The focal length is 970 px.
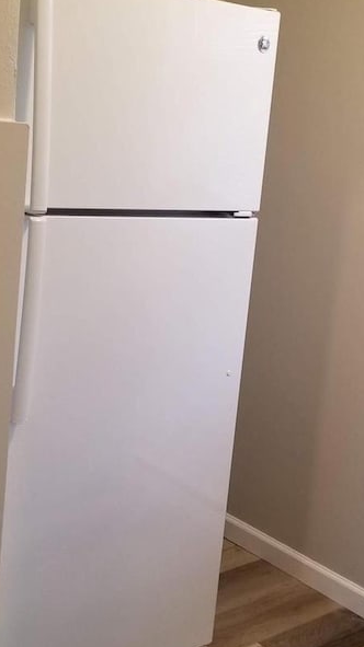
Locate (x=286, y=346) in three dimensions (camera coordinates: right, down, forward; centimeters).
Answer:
(34, 7, 315)

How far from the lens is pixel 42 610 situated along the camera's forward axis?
2.25 metres

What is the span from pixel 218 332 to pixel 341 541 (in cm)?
99

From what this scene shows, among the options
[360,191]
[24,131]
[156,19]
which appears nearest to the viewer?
[24,131]

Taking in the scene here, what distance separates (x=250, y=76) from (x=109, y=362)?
0.76 meters

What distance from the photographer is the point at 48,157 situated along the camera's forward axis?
77.6 inches

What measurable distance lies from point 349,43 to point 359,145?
31cm

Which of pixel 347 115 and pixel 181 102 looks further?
pixel 347 115

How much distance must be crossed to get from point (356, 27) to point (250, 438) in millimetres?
1378

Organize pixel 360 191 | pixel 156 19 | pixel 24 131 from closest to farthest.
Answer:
1. pixel 24 131
2. pixel 156 19
3. pixel 360 191

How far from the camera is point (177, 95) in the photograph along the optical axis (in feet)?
7.17

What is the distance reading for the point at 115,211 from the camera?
7.07 feet

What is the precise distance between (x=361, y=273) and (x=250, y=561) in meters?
1.08

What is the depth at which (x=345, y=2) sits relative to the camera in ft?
9.45

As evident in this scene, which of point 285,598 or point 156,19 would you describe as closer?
point 156,19

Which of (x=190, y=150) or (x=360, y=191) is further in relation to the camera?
(x=360, y=191)

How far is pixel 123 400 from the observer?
228 cm

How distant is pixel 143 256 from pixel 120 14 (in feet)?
1.74

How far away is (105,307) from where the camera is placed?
219 cm

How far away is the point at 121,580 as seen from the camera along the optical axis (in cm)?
240

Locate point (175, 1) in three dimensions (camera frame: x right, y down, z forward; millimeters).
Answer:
(-13, -704, 2127)

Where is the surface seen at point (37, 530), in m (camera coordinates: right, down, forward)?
(-0.32, 0.46, 2.20)

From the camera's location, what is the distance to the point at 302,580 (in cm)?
318
